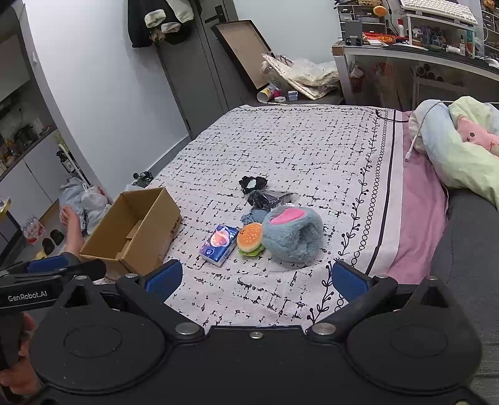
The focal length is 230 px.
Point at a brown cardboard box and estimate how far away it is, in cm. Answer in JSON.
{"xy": [165, 218], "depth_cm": 45.4}
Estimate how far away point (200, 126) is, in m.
1.817
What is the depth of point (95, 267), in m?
0.162
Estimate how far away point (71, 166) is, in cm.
129.4
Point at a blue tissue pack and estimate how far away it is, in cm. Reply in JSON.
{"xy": [220, 242], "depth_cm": 40.0}
